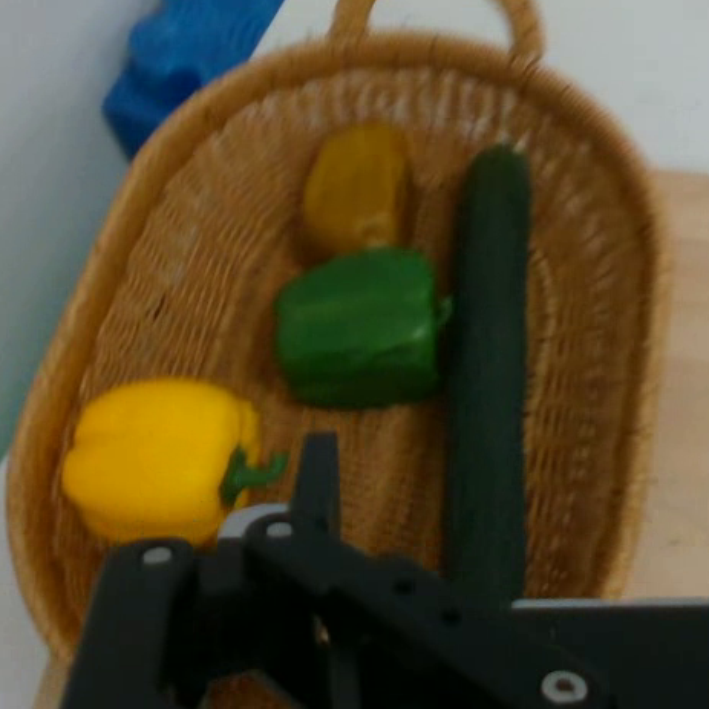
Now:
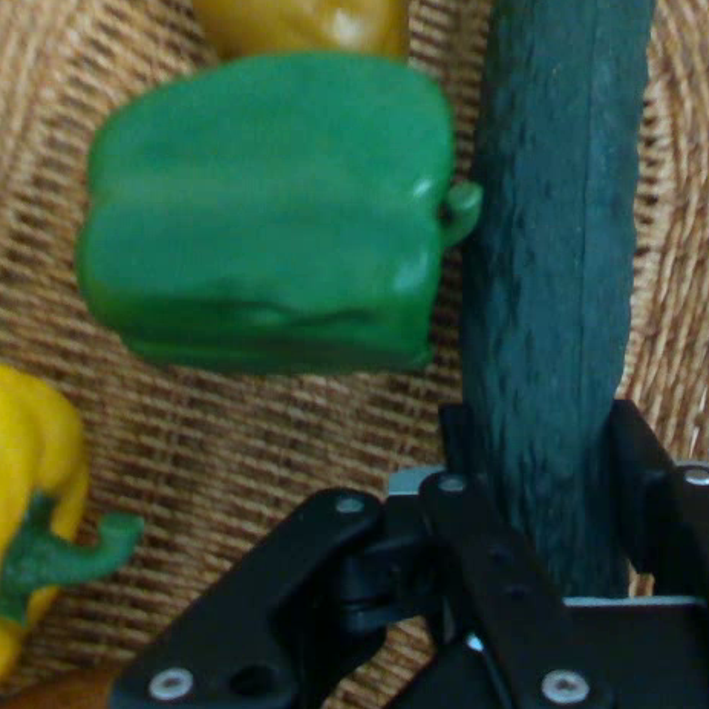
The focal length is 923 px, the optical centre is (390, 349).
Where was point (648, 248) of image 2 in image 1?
[545, 338]
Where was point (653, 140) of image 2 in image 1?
[544, 287]
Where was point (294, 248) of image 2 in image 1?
[364, 327]
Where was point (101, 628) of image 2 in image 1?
hidden
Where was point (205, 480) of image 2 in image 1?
hidden
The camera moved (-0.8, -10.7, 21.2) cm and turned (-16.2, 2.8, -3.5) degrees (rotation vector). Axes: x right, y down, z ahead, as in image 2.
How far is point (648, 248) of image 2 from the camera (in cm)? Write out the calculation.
Match in image 1: (545, 338)
Lens distortion: small
Without the rotation = (545, 338) rotated by (16.2, -2.8, 3.5) degrees = (513, 79)
Shift in y = 79 - 248 = -169 px
Pixels from centre = 79 - 349 = -270 px
Depth = (focal length * move down - pixels from centre * move ahead) / shift = (923 * (-10.7) - (-270) * 21.2) / (-169) = (-9876.1 - (-5724)) / (-169) = -4152.1 / (-169) = 24.6 cm
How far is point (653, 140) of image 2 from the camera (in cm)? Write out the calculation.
Match in image 1: (544, 287)
Lens distortion: small
Without the rotation = (544, 287) rotated by (16.2, -2.8, 3.5) degrees = (518, 23)
Shift in x = 518 - 653 = -135 px
Pixels from centre = 518 - 390 = 128 px
Depth = (focal length * move right - pixels from centre * move ahead) / shift = (923 * (-0.8) - 128 * 21.2) / (-135) = (-738.4 - 2713.6) / (-135) = -3452 / (-135) = 25.6 cm
